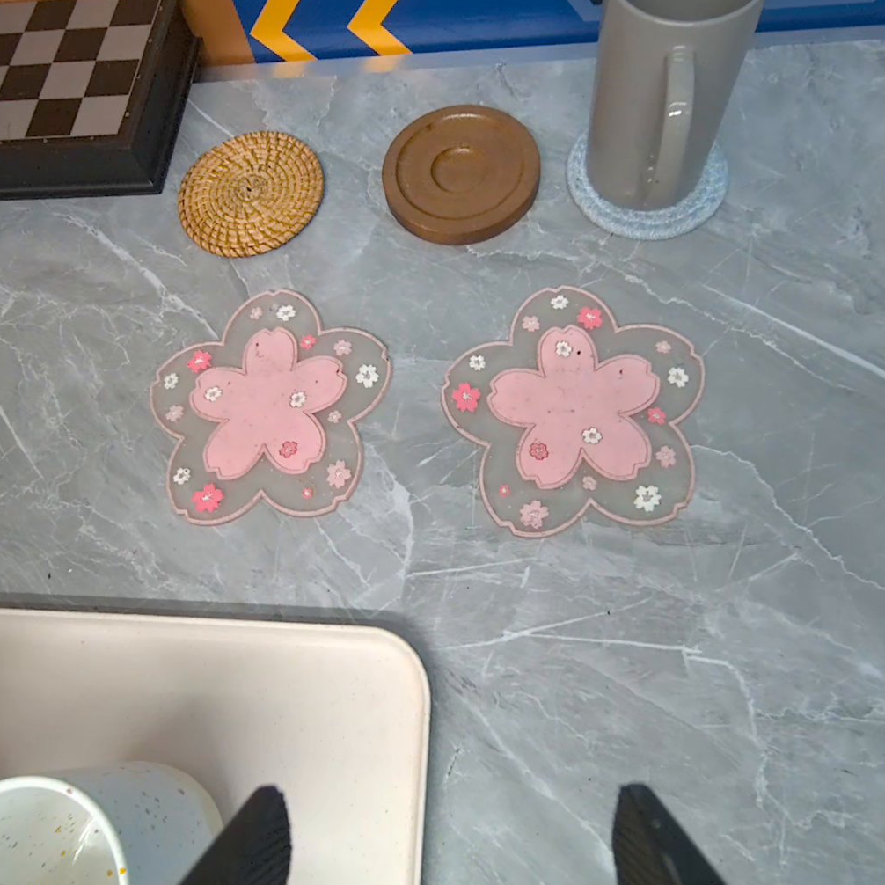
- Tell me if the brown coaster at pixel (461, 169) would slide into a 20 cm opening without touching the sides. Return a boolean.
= True
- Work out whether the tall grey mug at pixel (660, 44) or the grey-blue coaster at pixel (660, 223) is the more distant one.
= grey-blue coaster
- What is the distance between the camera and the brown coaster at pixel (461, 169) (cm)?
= 41.5
